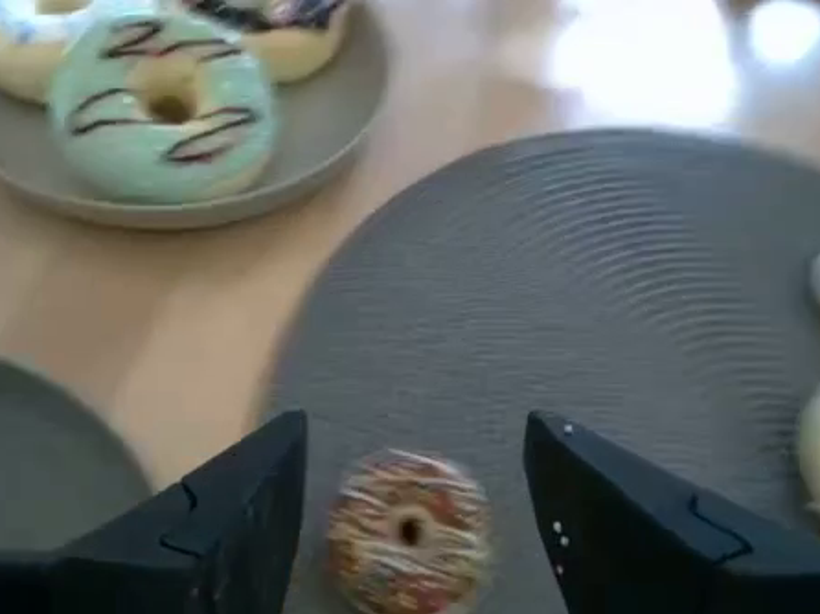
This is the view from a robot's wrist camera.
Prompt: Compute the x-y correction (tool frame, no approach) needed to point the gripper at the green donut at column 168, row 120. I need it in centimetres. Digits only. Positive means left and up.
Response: (8.6, 5.6)

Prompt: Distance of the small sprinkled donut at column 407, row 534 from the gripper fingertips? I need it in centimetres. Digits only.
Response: 6.9

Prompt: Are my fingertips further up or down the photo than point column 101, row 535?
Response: up

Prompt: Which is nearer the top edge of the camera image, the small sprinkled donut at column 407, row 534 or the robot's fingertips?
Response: the robot's fingertips

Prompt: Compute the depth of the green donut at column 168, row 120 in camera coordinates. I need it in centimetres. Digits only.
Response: 22.8

